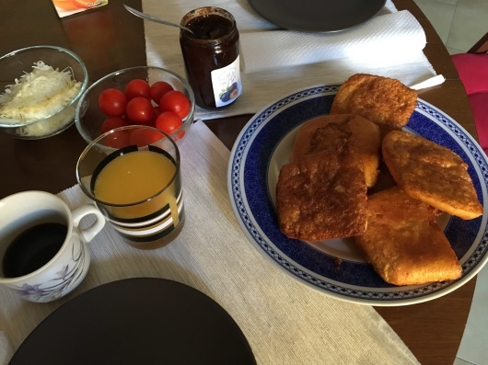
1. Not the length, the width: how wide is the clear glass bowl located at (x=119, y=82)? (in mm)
134 mm
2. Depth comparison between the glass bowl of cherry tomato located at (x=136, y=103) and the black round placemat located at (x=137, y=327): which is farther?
the glass bowl of cherry tomato
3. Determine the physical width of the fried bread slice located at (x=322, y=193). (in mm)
91 mm
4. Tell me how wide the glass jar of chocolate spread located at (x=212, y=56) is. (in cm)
6.0 cm
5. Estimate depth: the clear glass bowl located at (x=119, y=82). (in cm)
77.8 cm
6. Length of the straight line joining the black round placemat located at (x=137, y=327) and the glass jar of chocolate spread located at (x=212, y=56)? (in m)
0.300 m
